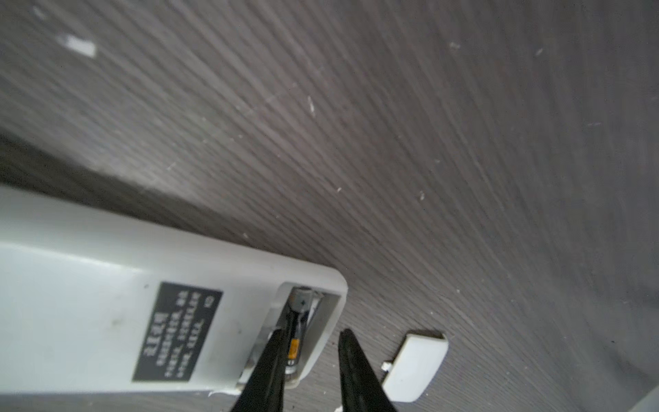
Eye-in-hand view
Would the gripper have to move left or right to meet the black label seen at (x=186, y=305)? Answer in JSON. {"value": "left"}
